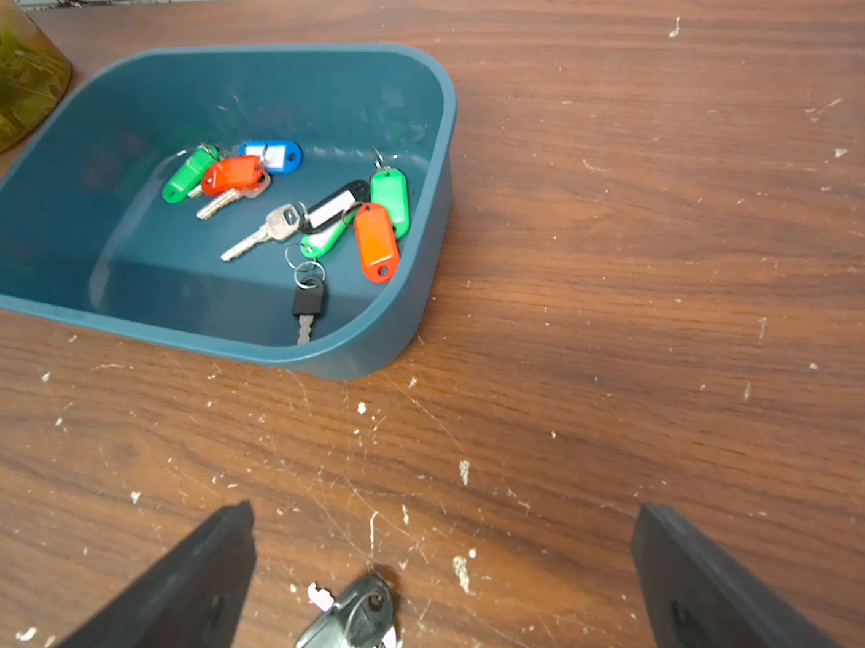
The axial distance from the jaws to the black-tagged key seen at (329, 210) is 19cm.
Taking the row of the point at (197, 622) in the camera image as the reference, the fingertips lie above it.
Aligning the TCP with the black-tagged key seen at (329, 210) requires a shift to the left.
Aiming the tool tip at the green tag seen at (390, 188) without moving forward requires 2cm left and 3cm up.
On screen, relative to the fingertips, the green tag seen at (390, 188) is higher.
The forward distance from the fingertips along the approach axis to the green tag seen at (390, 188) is 20cm.
